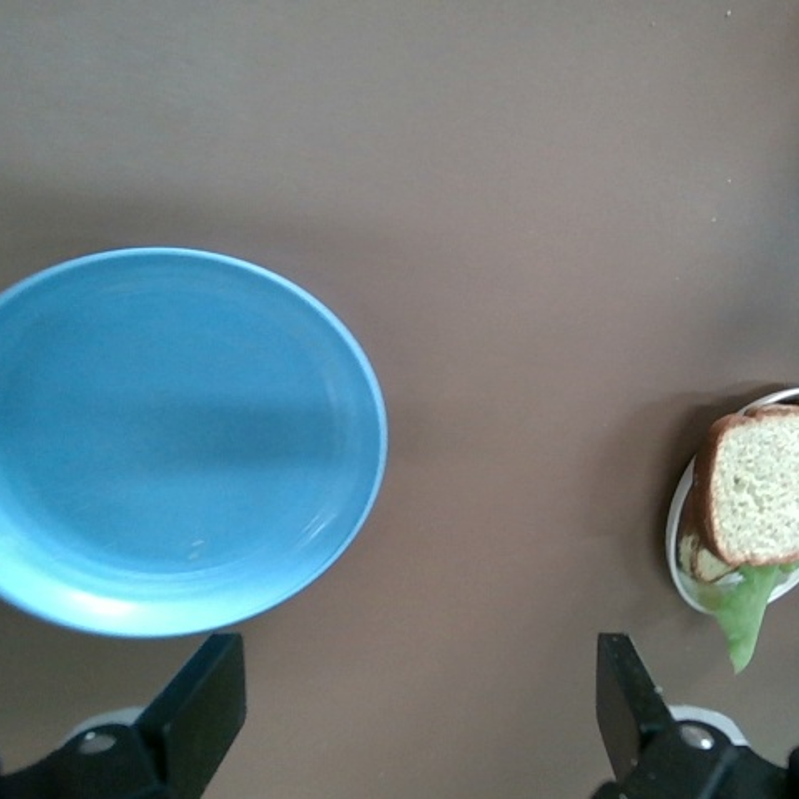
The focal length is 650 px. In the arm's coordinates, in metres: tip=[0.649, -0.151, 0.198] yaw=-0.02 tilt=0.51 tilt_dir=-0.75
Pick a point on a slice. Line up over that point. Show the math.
Slice: at (778, 470)
Spot straight below the gripper: (295, 389)
Gap right in the picture: about 0.300 m
Gap up in the picture: about -0.095 m
Picture right, in the arm's axes = (cos(yaw), sin(yaw)) = (cos(-0.02), sin(-0.02)) = (1.000, -0.020)
Picture up, in the arm's axes = (-sin(yaw), cos(yaw)) = (0.020, 1.000)
Move = gap right * picture right + gap up * picture up = 0.300 * (1.000, -0.020) + (-0.095) * (0.020, 1.000) = (0.298, -0.101) m
Goal = tip + move = (0.649, -0.151) + (0.298, -0.101) = (0.947, -0.252) m
Length of the move = sqrt(0.298^2 + (-0.101)^2) = 0.315 m
Lined up before the move (within 0.02 m)? 0.315 >= 0.02, so no
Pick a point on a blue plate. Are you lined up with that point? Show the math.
Blue plate: at (155, 425)
Spot straight below the gripper: (295, 389)
Gap right in the picture: about -0.068 m
Gap up in the picture: about -0.007 m
Picture right, in the arm's axes = (cos(yaw), sin(yaw)) = (cos(-0.02), sin(-0.02)) = (1.000, -0.020)
Picture up, in the arm's axes = (-sin(yaw), cos(yaw)) = (0.020, 1.000)
Move = gap right * picture right + gap up * picture up = -0.068 * (1.000, -0.020) + (-0.007) * (0.020, 1.000) = (-0.068, -0.006) m
Goal = tip + move = (0.649, -0.151) + (-0.068, -0.006) = (0.581, -0.157) m
Length of the move = sqrt((-0.068)^2 + (-0.006)^2) = 0.068 m
Lined up (within 0.02 m)? 0.068 >= 0.02, so no
